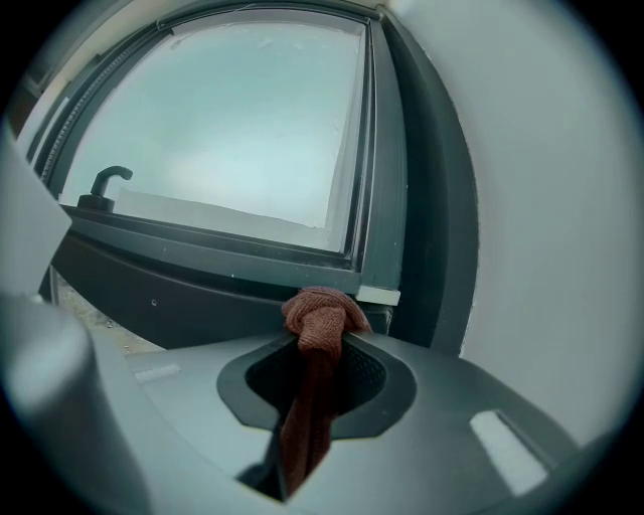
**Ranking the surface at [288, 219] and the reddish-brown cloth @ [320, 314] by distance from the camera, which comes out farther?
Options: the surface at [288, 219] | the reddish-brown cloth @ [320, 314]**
the surface at [288, 219]

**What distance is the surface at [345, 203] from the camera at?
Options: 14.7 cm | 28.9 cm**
14.7 cm

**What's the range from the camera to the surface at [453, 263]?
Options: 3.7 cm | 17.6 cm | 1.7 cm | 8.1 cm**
8.1 cm

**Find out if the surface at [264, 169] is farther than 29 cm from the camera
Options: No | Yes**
No

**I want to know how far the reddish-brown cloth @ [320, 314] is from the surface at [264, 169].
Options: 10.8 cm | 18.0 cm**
18.0 cm

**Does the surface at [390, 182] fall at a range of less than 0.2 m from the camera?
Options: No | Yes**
Yes

